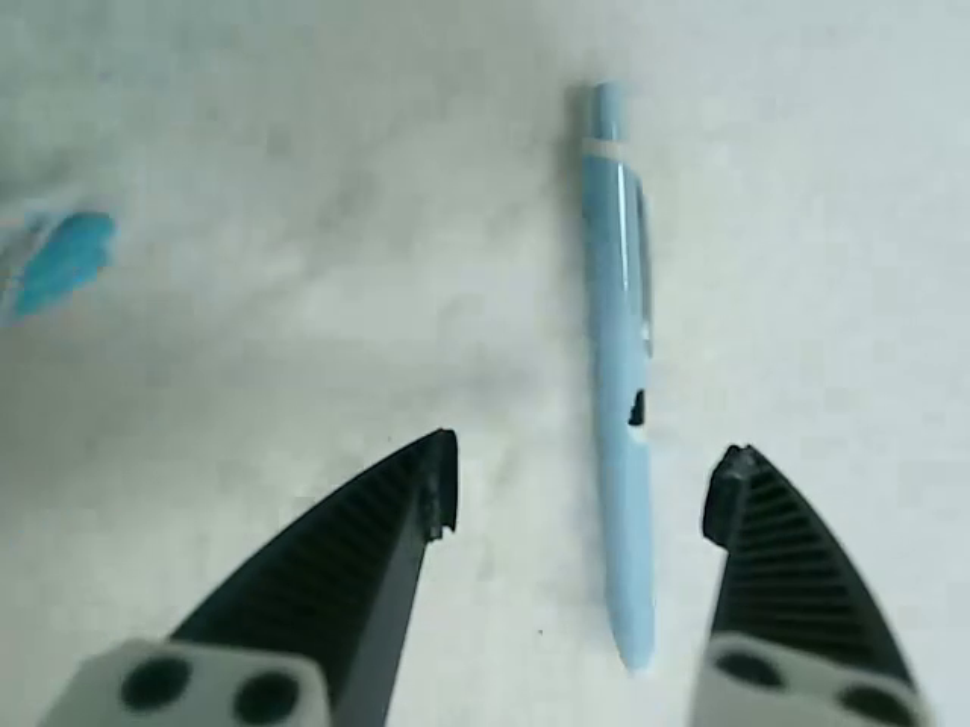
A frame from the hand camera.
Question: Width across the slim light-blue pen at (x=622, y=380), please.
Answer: Just about 13 mm.

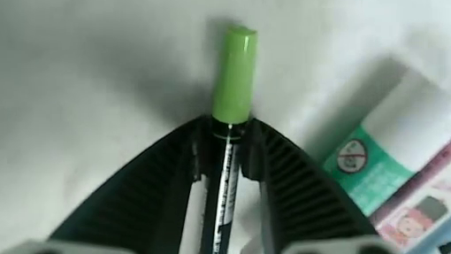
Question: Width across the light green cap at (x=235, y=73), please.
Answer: Just about 11 mm.

